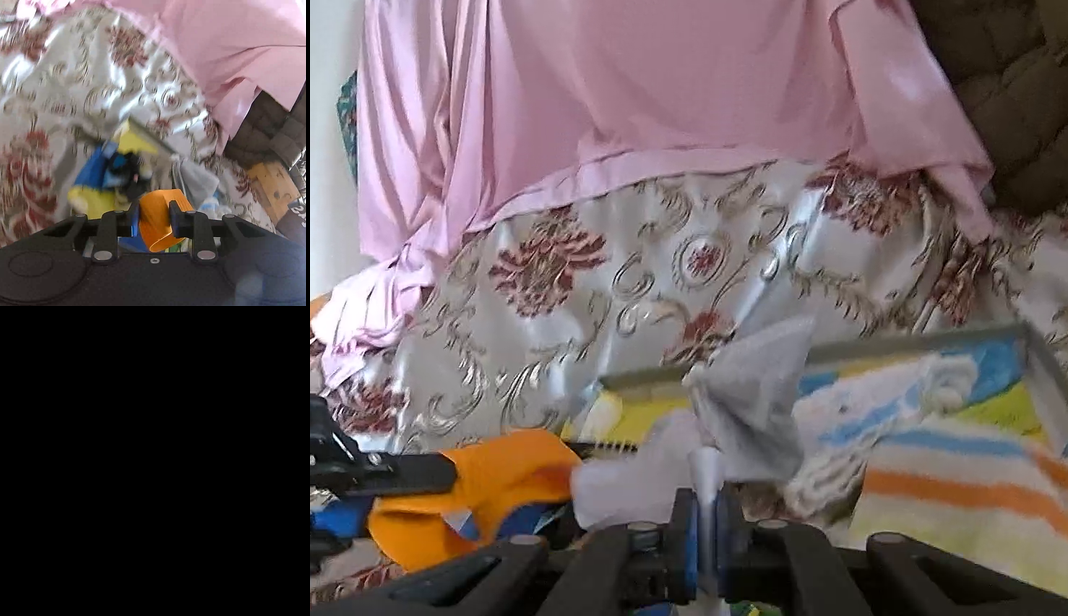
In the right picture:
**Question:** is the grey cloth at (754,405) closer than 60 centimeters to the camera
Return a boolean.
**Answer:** true

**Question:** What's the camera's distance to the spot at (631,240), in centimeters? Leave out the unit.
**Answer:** 58.3

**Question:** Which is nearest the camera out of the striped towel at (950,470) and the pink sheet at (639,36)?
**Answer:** striped towel

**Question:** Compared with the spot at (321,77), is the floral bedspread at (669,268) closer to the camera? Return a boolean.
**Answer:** true

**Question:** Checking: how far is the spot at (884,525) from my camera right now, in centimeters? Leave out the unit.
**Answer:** 20.7

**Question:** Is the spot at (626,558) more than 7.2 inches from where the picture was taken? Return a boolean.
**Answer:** false

